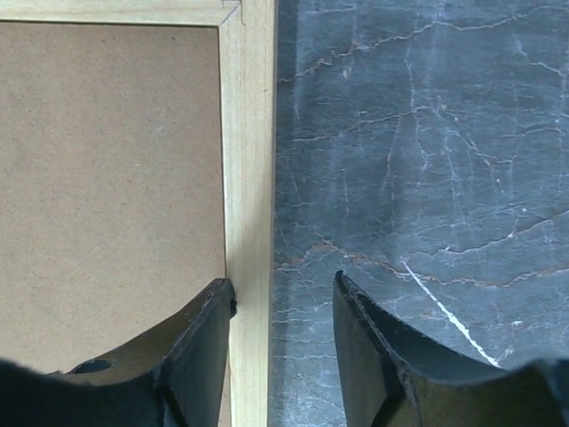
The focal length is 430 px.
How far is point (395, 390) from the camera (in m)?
0.066
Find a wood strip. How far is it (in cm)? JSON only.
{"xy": [249, 28], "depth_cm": 12.4}
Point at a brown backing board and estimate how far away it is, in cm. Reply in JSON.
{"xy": [50, 240], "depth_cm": 15.7}
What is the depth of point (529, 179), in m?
0.143
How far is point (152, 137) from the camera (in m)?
0.141
